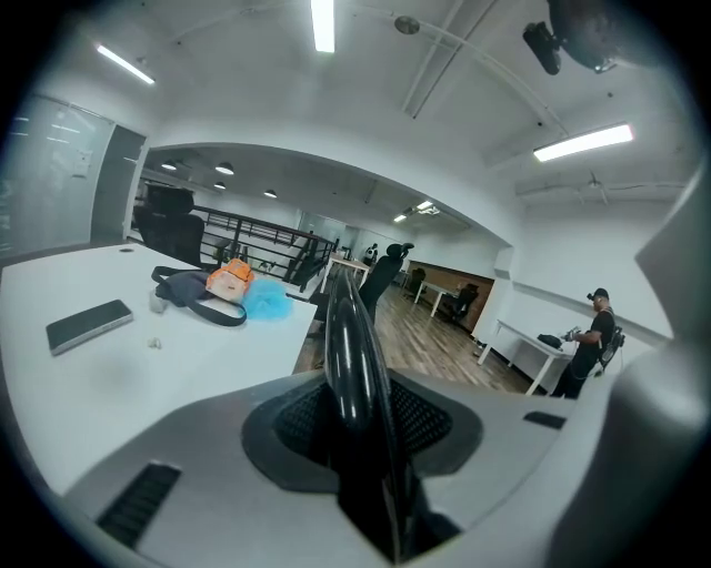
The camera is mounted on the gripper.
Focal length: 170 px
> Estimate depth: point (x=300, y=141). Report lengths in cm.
203.6
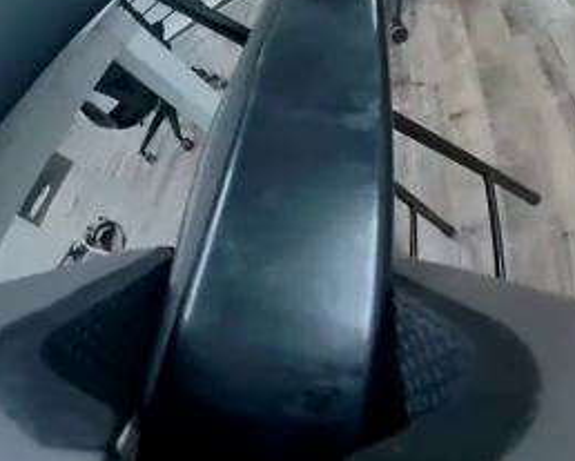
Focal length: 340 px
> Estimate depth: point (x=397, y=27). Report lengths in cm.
92.8
